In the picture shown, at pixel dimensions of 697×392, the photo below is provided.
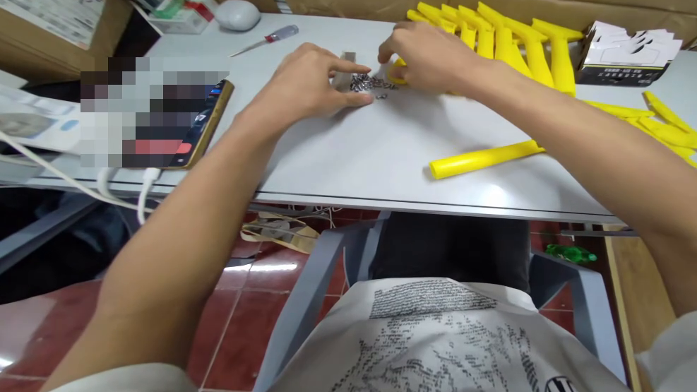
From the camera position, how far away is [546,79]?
20.7 centimetres

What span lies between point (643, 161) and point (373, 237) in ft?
1.93

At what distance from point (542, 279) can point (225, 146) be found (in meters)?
0.67

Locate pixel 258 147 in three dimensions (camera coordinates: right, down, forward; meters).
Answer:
(-0.075, -0.061, 0.245)

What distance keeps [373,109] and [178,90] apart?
9.43 inches

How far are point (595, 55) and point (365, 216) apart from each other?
1022 millimetres

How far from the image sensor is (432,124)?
260mm

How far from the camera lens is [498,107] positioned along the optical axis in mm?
153

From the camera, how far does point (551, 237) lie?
2.806 ft

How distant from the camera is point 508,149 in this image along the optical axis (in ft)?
0.67

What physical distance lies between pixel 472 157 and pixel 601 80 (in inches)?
10.37

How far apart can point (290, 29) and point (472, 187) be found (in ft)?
1.32

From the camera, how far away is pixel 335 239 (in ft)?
1.61

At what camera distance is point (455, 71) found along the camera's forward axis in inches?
6.48

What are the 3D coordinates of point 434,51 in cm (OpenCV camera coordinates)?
(7.3, -17.4, 17.5)

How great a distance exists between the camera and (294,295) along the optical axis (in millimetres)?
453

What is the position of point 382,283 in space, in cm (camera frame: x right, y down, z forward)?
(7.4, 22.7, 48.0)

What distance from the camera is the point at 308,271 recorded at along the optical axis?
0.47 m
